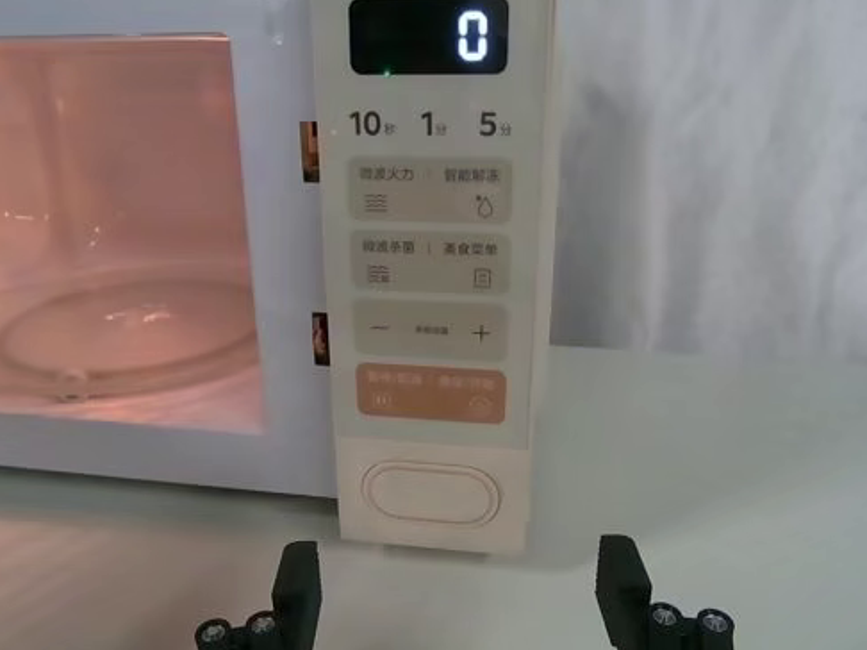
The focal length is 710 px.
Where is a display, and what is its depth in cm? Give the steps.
Location: (429, 36)
Endpoints: (348, 37), (507, 33)
Span in pixels = √((507 - 348)² + (37 - 33)²) = 159 px
Real span ≈ 5.3 cm
Depth = focal length × real span / span in pixels = 710 × 5.3 / 159 = 23.7 cm
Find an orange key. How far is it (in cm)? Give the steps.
Location: (429, 393)
Endpoints: (356, 387), (506, 397)
Span in pixels = √((506 - 356)² + (397 - 387)²) = 150 px
Real span ≈ 5.9 cm
Depth = focal length × real span / span in pixels = 710 × 5.9 / 150 = 27.9 cm
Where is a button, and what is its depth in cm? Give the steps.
Location: (429, 497)
Endpoints: (362, 485), (500, 500)
Span in pixels = √((500 - 362)² + (500 - 485)²) = 139 px
Real span ≈ 5.8 cm
Depth = focal length × real span / span in pixels = 710 × 5.8 / 139 = 29.6 cm
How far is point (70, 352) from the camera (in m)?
0.408
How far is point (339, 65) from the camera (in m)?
0.237
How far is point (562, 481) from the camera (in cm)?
37.5
